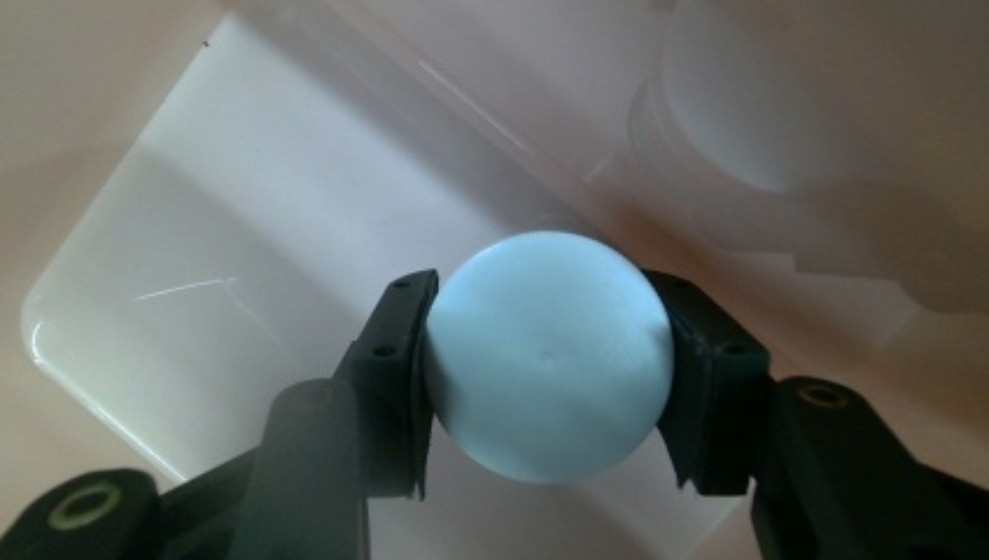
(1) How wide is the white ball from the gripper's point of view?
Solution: Just about 4.0cm.
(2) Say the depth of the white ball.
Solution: I'd say 8.2cm.
